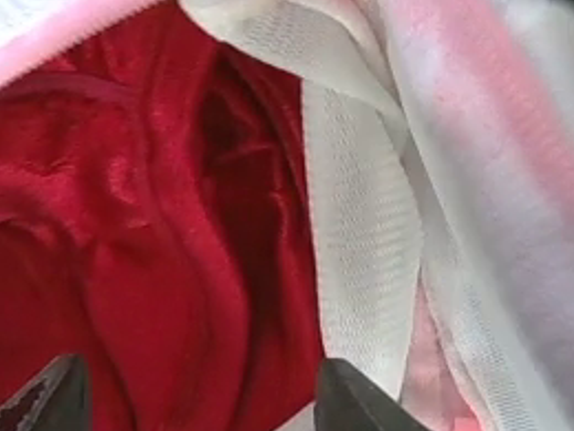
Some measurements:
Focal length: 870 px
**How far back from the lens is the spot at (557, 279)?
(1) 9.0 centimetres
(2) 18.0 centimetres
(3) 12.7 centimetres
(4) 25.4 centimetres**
3

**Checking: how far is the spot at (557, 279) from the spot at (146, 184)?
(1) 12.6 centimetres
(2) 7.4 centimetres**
1

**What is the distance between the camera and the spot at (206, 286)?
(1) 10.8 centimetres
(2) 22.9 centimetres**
2

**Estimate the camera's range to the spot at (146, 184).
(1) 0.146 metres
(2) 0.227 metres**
2

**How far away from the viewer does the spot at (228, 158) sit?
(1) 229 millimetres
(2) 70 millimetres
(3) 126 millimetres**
1

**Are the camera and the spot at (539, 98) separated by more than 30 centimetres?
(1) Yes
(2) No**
2

